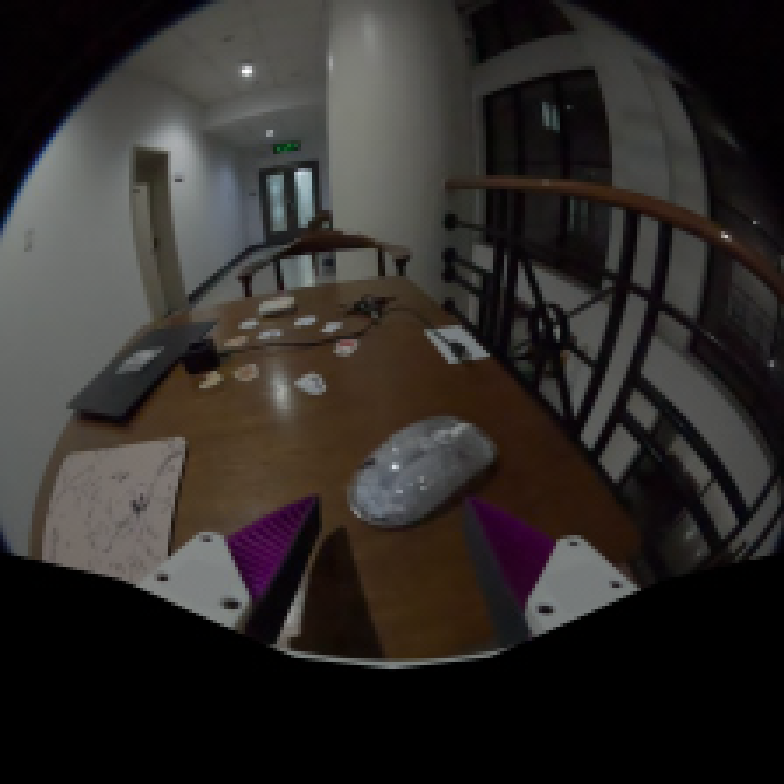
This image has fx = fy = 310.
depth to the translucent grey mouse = 8.8 in
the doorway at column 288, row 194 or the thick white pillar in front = the thick white pillar
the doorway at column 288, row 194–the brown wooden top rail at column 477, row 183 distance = 245.3 in
